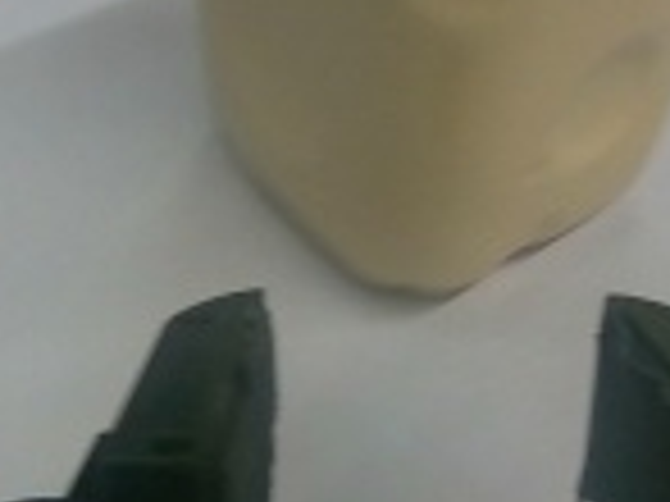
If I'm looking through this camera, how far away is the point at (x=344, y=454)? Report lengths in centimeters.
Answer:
18.7 centimeters.
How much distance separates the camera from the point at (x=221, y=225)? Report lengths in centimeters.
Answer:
22.4 centimeters.
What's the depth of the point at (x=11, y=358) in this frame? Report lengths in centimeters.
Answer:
19.7 centimeters.
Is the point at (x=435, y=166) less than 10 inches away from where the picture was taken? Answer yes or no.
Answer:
Yes.
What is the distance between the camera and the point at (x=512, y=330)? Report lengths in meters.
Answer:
0.209 meters.
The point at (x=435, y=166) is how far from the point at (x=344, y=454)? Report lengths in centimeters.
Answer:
5.7 centimeters.
